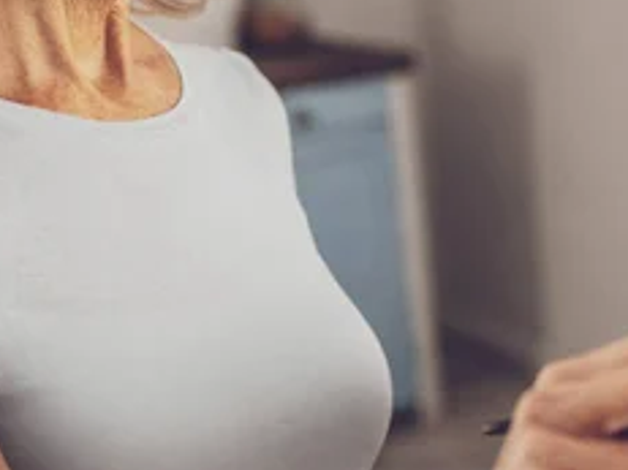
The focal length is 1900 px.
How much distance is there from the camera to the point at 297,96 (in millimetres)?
3101

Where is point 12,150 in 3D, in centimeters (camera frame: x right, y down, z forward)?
(-12, -3, 76)

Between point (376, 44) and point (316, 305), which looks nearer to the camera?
point (316, 305)

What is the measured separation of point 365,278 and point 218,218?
2411 millimetres

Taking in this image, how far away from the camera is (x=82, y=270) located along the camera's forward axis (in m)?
0.76

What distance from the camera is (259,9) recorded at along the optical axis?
3.29 metres

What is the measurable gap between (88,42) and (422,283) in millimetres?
2505

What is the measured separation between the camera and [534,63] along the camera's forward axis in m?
3.46

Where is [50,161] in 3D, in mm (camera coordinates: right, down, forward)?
(-105, -30, 773)

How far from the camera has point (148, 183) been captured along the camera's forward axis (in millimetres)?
805

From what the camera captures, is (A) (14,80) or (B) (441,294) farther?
(B) (441,294)

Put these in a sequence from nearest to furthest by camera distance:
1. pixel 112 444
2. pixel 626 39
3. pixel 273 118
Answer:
pixel 112 444 < pixel 273 118 < pixel 626 39

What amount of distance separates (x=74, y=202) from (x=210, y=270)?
69mm

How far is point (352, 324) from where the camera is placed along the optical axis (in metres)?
0.87

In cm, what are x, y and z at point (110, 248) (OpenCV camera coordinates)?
(-8, 1, 77)

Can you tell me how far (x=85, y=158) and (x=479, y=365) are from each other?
2.89 m

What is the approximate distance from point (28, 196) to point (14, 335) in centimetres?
6

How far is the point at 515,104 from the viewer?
3536 mm

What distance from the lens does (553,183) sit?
347 cm

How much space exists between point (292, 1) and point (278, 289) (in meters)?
2.55

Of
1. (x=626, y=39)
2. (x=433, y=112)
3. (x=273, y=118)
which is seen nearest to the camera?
(x=273, y=118)

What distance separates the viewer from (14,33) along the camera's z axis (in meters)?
0.78
